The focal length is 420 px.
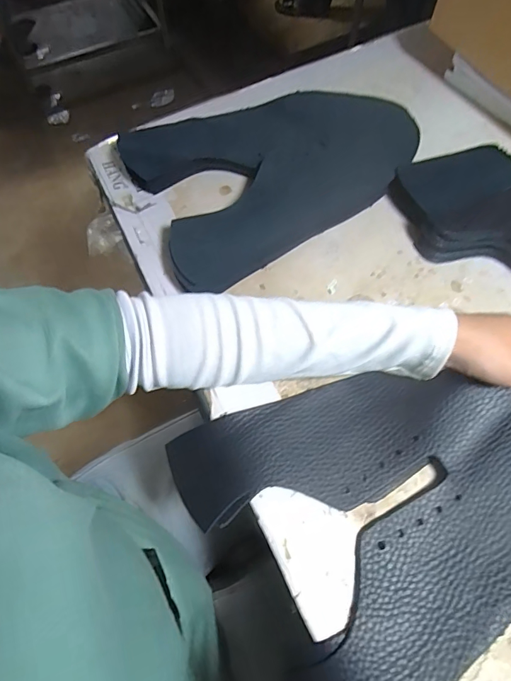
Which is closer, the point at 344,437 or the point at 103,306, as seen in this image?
the point at 103,306

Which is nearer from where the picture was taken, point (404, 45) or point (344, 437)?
point (344, 437)

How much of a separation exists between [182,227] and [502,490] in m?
0.336

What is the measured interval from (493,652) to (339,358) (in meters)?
0.204

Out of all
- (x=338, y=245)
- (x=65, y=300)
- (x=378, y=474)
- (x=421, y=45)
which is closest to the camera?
(x=65, y=300)

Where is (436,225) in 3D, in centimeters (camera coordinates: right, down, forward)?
(15.9, -10.1, 38.1)

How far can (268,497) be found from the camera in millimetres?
309

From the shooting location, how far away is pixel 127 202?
44.8 centimetres

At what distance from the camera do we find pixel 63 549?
0.194 meters

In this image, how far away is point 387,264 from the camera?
1.316ft

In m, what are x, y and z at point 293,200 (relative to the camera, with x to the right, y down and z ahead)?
(0.036, -0.137, 0.416)

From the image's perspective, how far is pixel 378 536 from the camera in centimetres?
29.3

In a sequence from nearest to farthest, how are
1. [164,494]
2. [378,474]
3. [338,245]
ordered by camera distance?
[378,474] → [338,245] → [164,494]

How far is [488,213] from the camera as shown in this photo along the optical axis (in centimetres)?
38.5

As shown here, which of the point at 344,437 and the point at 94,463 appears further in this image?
the point at 94,463

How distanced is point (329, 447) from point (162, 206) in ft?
0.978

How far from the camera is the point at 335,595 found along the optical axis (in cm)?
28.2

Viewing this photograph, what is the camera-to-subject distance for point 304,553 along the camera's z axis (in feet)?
0.958

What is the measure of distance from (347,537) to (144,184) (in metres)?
0.377

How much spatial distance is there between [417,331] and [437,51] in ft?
1.405

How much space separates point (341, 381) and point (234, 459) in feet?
0.353

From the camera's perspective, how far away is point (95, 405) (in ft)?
0.981

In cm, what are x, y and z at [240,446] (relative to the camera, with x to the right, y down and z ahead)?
(-1.3, 8.2, 32.1)
